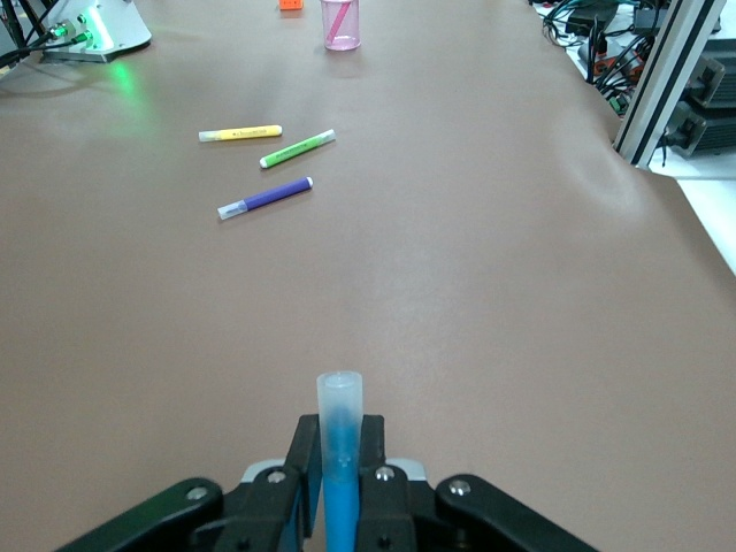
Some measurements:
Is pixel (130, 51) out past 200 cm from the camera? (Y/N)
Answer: N
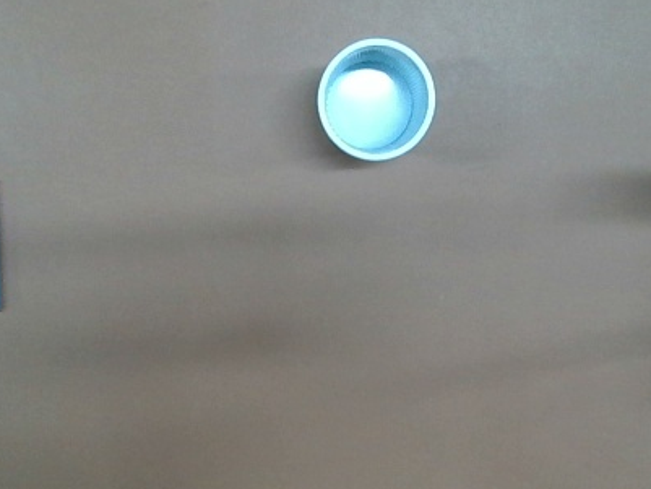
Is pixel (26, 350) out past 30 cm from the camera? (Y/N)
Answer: Y
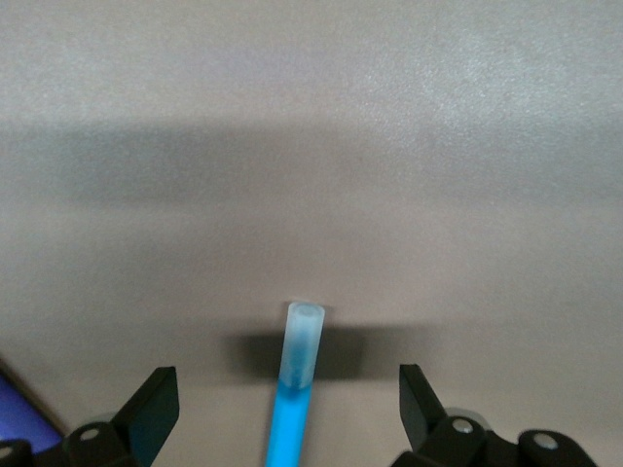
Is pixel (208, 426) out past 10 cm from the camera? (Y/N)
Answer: Y
